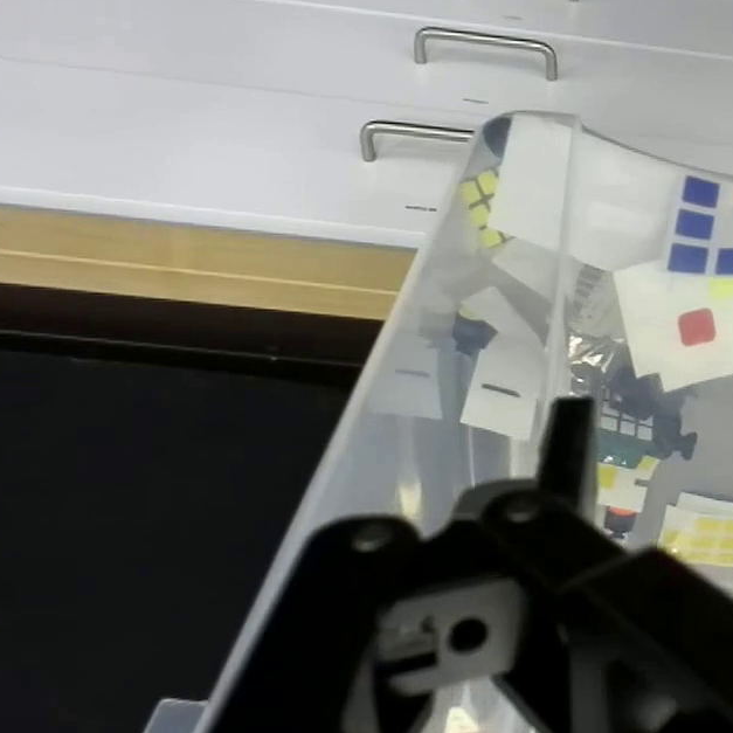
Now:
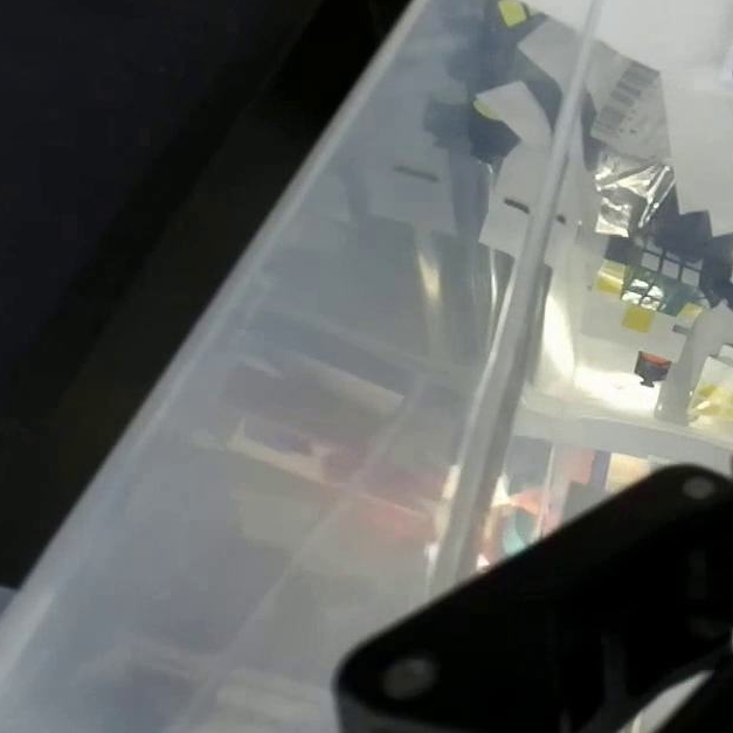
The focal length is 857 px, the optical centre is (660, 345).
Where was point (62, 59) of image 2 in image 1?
[215, 479]
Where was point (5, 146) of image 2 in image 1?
[189, 550]
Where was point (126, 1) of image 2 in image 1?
[249, 429]
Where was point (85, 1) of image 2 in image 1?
[222, 432]
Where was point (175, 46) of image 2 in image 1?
[288, 459]
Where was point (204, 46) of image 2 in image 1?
[306, 457]
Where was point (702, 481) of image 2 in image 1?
on the gripper
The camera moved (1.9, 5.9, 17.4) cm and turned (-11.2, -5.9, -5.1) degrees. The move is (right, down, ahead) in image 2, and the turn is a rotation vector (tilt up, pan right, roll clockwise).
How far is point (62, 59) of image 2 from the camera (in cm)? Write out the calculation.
Same point in image 1: (215, 479)
Lens distortion: small
Without the rotation = (215, 479) rotated by (11.2, 5.9, 5.1) degrees = (322, 274)
Shift in x = 322 - 62 = 260 px
Pixels from centre = 322 - 660 = -338 px
Depth = (focal length * move right - pixels from centre * move ahead) / shift = (857 * 1.9 - (-338) * 17.4) / 260 = (1628.3 - (-5881.2)) / 260 = 7509.5 / 260 = 28.9 cm
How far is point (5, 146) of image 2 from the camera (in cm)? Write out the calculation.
Same point in image 1: (189, 550)
Lens distortion: small
Without the rotation = (189, 550) rotated by (11.2, 5.9, 5.1) degrees = (299, 338)
Shift in x = 299 - 5 = 294 px
Pixels from centre = 299 - 660 = -361 px
Depth = (focal length * move right - pixels from centre * move ahead) / shift = (857 * 1.9 - (-361) * 17.4) / 294 = (1628.3 - (-6281.4)) / 294 = 7909.7 / 294 = 26.9 cm
